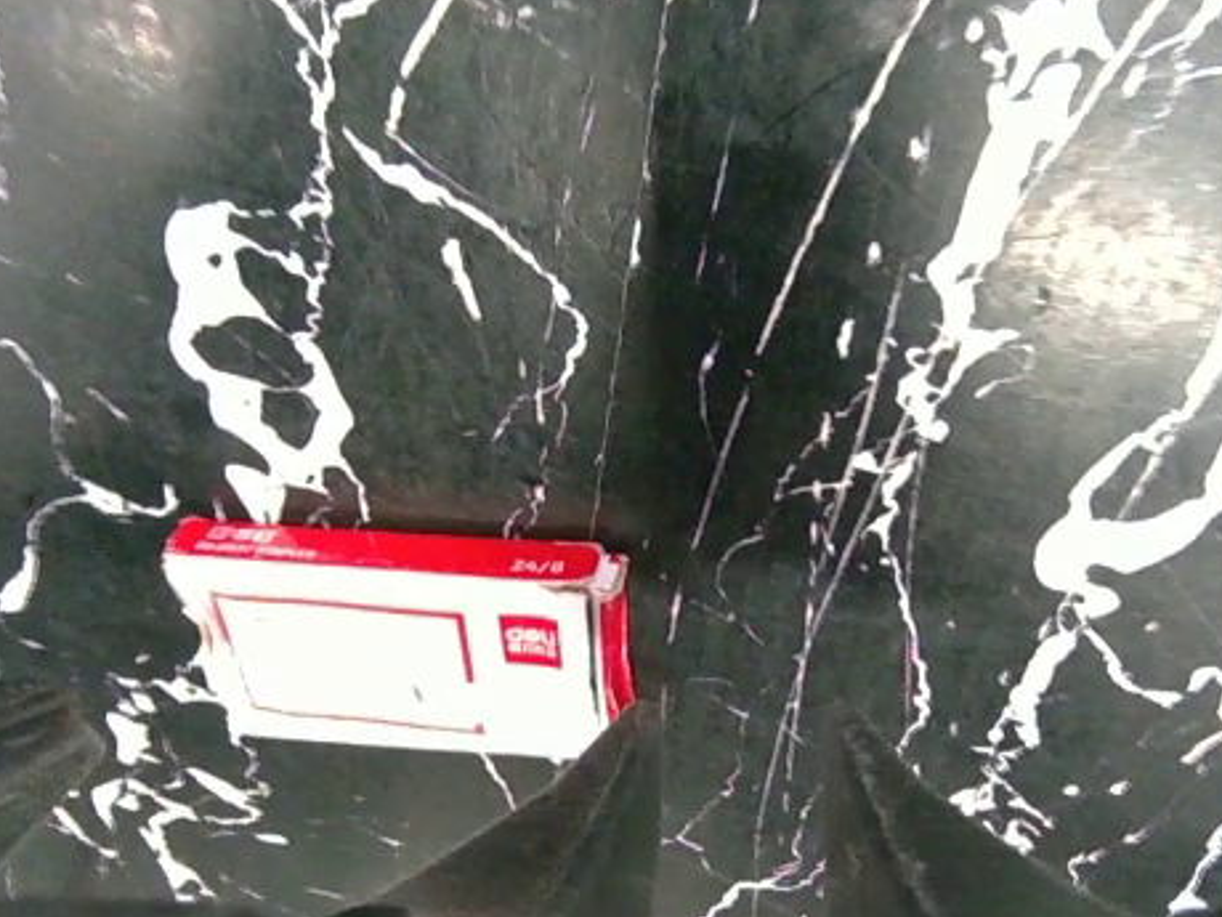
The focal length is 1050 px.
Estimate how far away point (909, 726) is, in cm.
18.3
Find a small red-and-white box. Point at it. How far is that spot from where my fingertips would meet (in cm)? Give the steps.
Where the fingertips would meet: pixel (740, 731), depth ≈ 14.9 cm
Small red-and-white box: pixel (362, 636), depth ≈ 16.6 cm
Ahead = object depth - fingertip depth = 16.6 - 14.9 = 1.7 cm
Right of the fingertips ≈ -6.1 cm
Down from the fingertips ≈ -1.3 cm
Straight-line distance = √(ahead² + right² + down²) = √(1.7² + (-6.1)² + (-1.3)²) = 6.5 cm
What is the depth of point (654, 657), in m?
0.18
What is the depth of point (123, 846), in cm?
23.0
